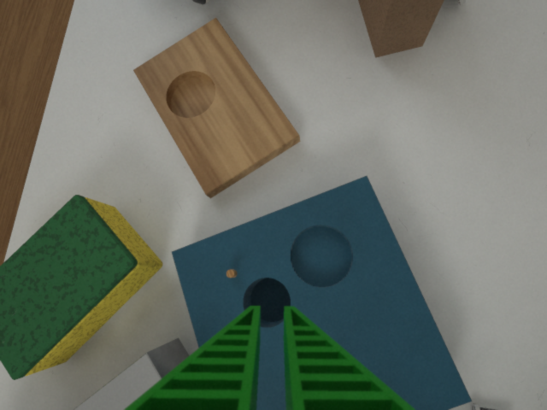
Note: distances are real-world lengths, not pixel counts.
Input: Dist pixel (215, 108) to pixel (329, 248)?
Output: 12 cm
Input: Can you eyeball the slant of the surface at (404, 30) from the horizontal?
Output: 90 deg
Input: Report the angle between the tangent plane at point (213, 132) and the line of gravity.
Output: 90 deg
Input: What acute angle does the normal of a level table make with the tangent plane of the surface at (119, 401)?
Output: 90 deg
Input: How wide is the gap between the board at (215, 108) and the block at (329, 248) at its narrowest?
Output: 3 cm
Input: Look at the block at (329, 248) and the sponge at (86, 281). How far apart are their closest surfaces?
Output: 2 cm
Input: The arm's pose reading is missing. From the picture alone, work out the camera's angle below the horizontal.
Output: 76 deg
